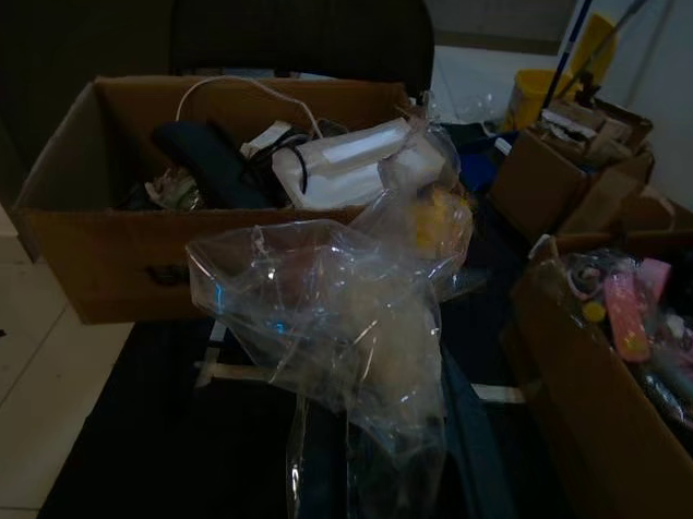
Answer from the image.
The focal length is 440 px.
**What's the z-distance of the spot at column 51, row 346 from the camera? Use millimeters. Leave out the unit.**
974

**Tell me the distance from the viewpoint to the spot at column 348, row 189. Use millimeters. Leave out the unit.**
514

**Taking depth into account, what's the distance between the spot at column 284, row 149 and the spot at column 163, row 192? Use millimeters. Leave out the unit.**
180

**Are the camera and the spot at column 163, row 192 separated by more than 340 millimeters?**
Yes.

**Estimate the real-world distance between the spot at column 428, row 39 and the spot at column 601, row 186. Use millimeters. Leave out the unit.**
610

**Check whether the spot at column 428, row 39 lies at a greater depth than the spot at column 645, row 132.**
No.

**Judging by depth only, is the spot at column 284, row 149 nearer to the viewer than the spot at column 601, row 186?**
Yes.

**Could you tell me how far apart the spot at column 645, row 132 and the spot at column 51, row 346 really are? Use millimeters. Leave out the unit.**
1483

